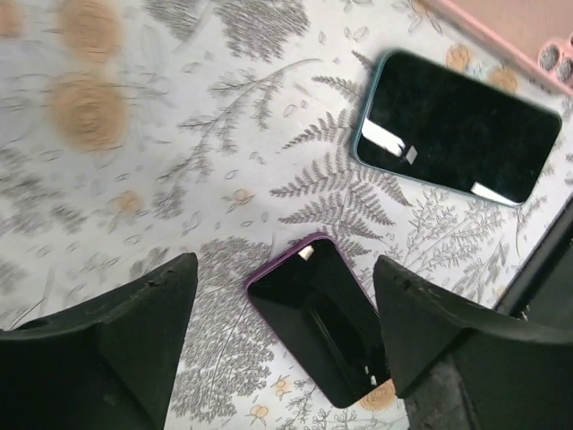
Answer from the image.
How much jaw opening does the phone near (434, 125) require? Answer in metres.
~0.069 metres
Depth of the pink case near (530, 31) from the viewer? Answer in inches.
~8.6 inches
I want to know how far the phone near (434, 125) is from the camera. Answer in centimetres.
~22.2 centimetres
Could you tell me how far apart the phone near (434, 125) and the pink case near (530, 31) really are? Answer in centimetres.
~8.5 centimetres
